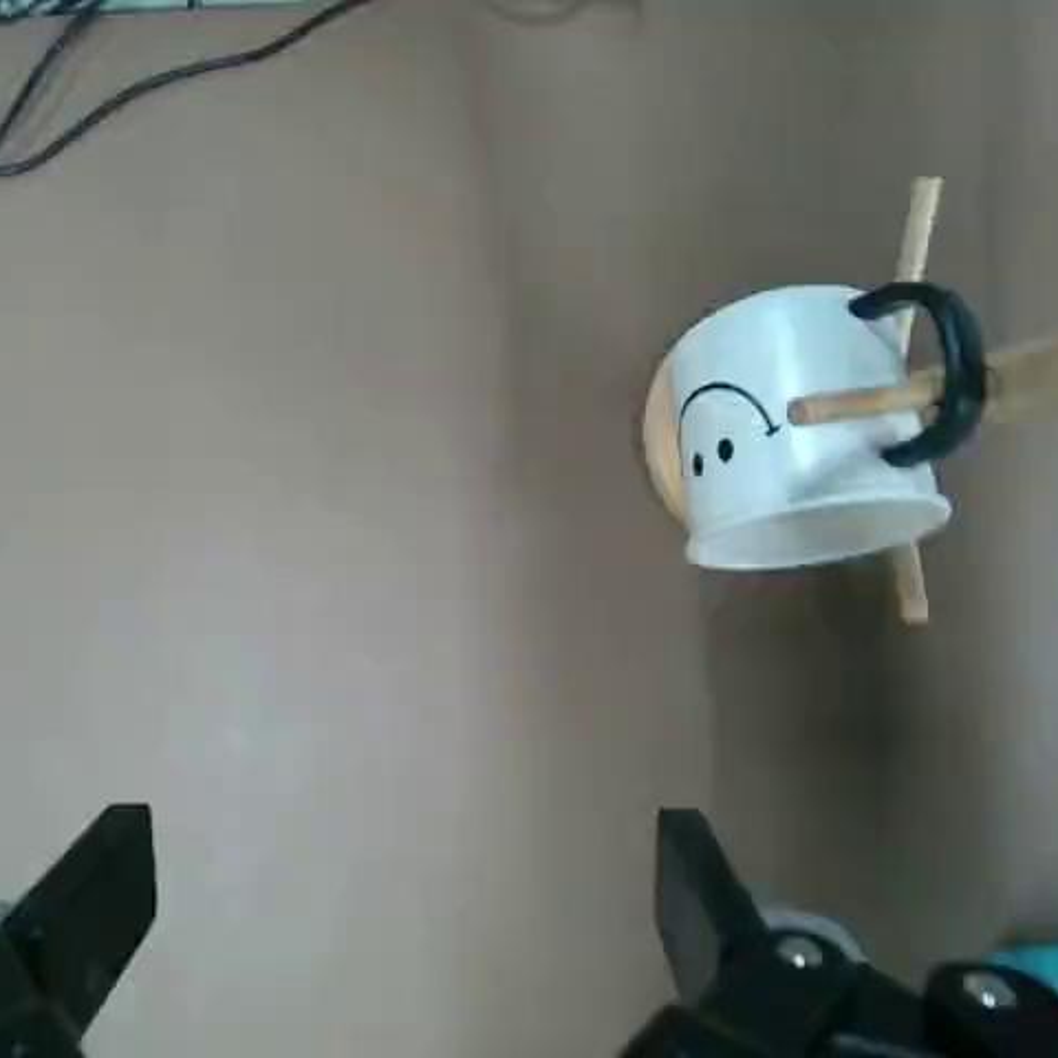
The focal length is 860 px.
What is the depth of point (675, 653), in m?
0.511
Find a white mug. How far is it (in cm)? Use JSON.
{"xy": [783, 494], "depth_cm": 29.3}
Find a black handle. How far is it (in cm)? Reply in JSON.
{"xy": [959, 331], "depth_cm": 27.2}
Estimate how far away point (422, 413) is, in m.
0.501
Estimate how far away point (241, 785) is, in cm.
51.0
